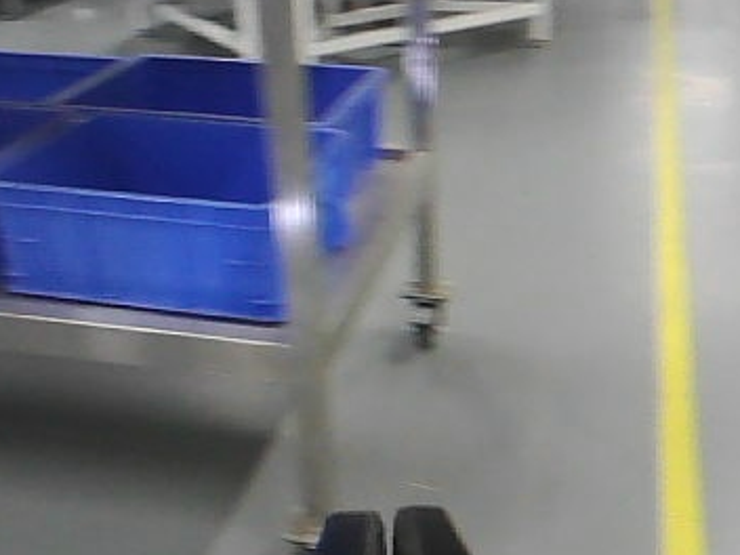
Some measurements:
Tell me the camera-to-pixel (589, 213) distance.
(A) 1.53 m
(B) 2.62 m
B
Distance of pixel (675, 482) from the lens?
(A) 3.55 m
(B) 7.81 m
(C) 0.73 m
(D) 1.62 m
D
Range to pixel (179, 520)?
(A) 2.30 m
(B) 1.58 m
B
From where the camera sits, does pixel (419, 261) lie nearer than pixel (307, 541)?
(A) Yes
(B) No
B
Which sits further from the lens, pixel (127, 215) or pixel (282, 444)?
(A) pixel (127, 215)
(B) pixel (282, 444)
B
